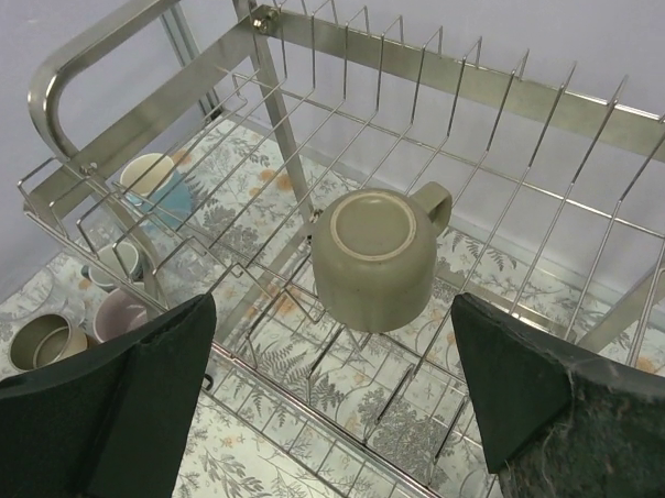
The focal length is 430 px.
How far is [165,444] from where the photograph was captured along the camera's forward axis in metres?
0.106

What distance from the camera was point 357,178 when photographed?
2.401ft

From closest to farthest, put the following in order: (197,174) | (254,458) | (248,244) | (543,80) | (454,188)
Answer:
(543,80)
(254,458)
(454,188)
(248,244)
(197,174)

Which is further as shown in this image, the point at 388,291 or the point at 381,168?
the point at 381,168

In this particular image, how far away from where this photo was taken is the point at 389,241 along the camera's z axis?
199 millimetres

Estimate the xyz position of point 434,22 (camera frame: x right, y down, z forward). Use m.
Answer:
(0.108, -0.242, 0.454)

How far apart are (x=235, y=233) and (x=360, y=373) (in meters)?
0.300

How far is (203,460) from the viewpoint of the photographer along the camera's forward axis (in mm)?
519

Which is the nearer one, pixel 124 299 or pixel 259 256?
pixel 124 299

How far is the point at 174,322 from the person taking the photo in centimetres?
11.3

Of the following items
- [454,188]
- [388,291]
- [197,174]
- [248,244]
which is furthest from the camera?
[197,174]

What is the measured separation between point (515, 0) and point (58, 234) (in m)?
0.417

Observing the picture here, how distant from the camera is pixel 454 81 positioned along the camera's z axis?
0.308m

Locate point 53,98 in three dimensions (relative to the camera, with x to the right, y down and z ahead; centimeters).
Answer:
(-17.1, -9.2, 26.2)

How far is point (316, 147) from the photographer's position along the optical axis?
0.773 metres

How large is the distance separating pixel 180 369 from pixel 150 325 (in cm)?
1.5

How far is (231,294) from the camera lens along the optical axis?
0.636 metres

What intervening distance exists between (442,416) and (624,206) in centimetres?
32.5

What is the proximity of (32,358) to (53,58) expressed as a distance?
0.453 m

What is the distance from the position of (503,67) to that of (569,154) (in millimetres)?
125

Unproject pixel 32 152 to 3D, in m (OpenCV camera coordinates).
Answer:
(-0.450, -0.145, 0.643)

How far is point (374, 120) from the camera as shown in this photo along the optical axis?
0.626 meters
